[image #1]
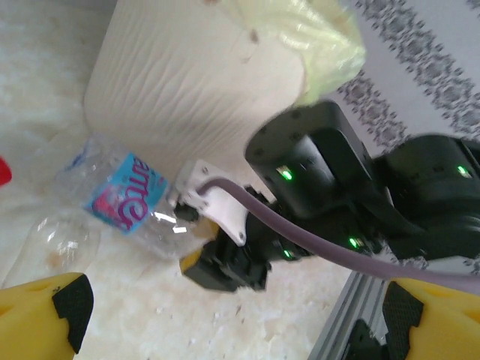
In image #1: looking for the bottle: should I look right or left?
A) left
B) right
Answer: A
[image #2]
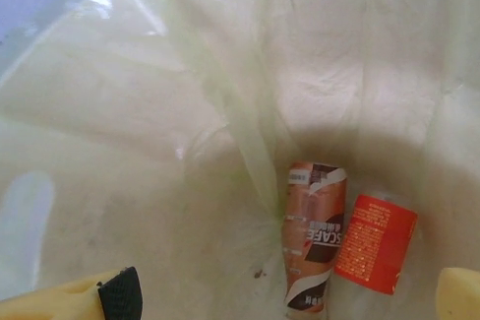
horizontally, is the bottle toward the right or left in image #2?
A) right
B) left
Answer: A
